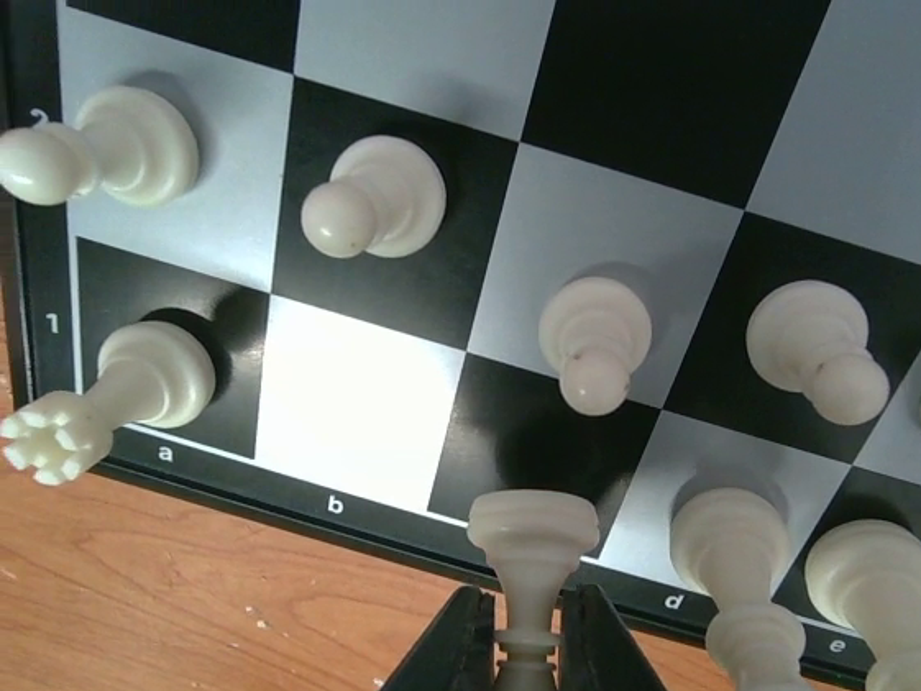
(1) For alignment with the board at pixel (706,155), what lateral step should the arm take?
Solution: Estimate: 2.2 cm right.
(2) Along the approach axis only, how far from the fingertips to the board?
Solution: 1.9 cm in the pointing direction.
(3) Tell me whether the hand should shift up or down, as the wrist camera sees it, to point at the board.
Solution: Direction: up.
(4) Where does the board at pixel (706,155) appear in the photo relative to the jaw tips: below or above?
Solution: In the photo, the board at pixel (706,155) is above the jaw tips.
